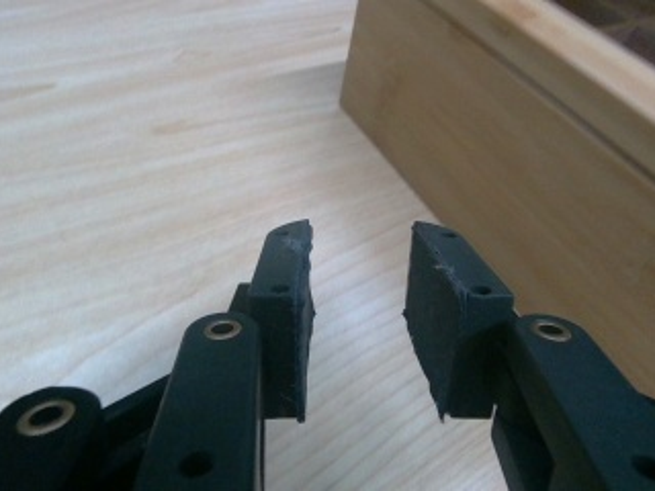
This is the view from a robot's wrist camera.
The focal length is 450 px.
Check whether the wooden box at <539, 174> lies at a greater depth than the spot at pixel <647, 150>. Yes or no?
yes
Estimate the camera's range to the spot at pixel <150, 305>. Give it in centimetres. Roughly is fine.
approx. 16 cm
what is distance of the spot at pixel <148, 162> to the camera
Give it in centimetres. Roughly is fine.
approx. 20 cm
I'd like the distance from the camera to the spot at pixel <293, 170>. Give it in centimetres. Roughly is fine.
approx. 21 cm
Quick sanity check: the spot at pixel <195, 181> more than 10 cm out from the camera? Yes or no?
yes
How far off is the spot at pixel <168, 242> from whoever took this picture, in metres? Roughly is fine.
approx. 0.18 m
